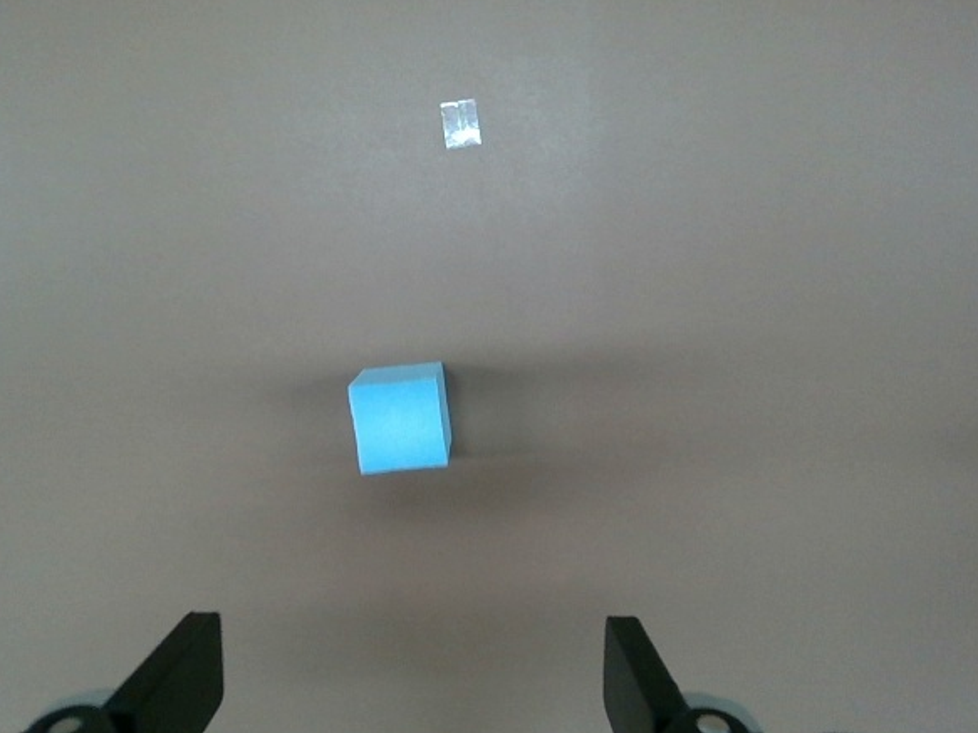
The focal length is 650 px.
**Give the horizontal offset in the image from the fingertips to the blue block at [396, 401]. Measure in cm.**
left by 2.8cm

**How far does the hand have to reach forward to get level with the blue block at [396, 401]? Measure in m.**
0.252m

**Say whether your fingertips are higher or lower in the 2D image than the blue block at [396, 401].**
lower

